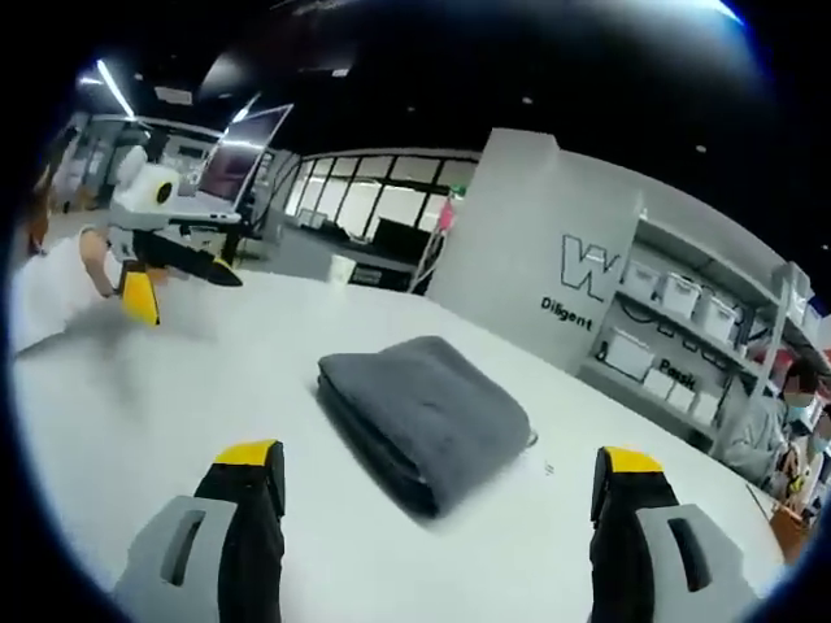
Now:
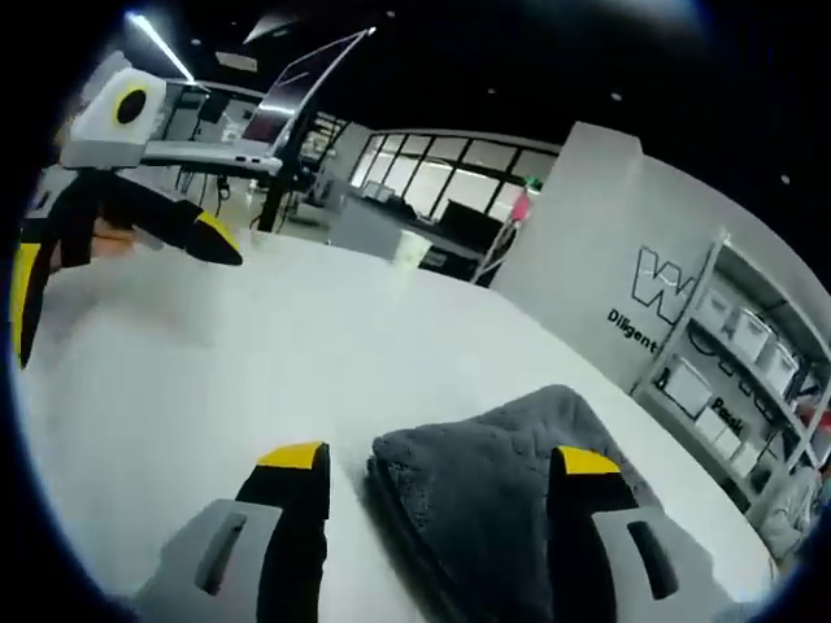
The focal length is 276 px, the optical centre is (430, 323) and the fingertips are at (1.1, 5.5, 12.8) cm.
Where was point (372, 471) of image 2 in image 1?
[321, 384]
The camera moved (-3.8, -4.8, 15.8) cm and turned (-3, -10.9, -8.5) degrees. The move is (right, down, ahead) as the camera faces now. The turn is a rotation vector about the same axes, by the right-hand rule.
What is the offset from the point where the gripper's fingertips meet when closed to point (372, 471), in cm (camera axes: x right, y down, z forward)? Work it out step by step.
In image 1: (321, 384)
Lens distortion: too large to triangulate
Depth ≈ 13.3 cm
Right of the camera ≈ -3.2 cm
Down from the camera ≈ 8.1 cm
From the fingertips = (right, down, depth) - fingertips = (-3.2, 8.1, 13.3) - (1.1, 5.5, 12.8) = (-4.3, 2.6, 0.5) cm
Between the fingers? no
